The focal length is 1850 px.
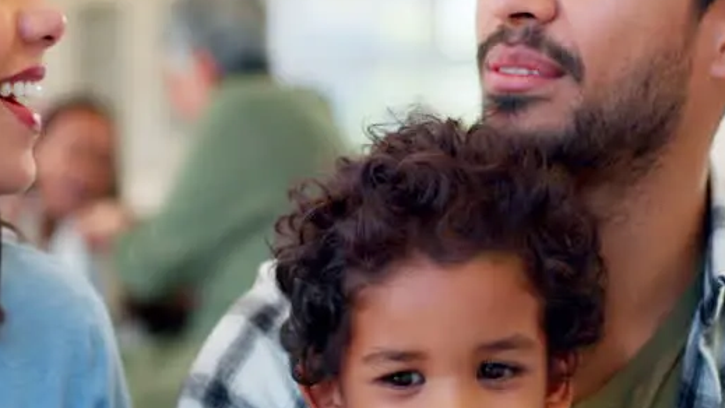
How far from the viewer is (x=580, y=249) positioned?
4.30 feet

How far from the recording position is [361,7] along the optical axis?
8637mm

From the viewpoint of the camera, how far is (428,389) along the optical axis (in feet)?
4.10

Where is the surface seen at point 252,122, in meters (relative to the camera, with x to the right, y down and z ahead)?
(-0.19, -0.14, 3.23)

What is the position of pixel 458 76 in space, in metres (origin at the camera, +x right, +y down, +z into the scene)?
(0.44, -0.59, 8.60)

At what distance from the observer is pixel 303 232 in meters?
1.33

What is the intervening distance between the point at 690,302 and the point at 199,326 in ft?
6.23

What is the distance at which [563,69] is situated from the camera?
144 cm

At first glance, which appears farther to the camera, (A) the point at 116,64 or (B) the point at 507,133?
(A) the point at 116,64

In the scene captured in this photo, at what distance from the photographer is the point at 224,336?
1.46 meters

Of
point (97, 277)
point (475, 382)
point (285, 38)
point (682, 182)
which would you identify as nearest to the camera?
point (475, 382)

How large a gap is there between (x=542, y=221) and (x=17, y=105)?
44 cm

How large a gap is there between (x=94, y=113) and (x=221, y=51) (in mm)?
802

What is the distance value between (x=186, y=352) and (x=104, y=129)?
93 centimetres

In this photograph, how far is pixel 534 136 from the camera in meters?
1.43

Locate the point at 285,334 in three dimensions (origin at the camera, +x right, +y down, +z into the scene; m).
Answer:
(-0.06, 0.10, 1.35)

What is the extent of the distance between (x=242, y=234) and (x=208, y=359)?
5.89 feet

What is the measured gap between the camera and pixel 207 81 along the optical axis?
3.53 m

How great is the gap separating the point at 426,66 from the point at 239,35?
5.14 meters

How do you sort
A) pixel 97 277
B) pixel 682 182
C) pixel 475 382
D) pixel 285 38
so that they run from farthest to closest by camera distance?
pixel 285 38 > pixel 97 277 > pixel 682 182 > pixel 475 382

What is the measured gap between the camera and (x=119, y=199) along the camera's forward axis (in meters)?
4.26

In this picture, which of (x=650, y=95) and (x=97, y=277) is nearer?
(x=650, y=95)
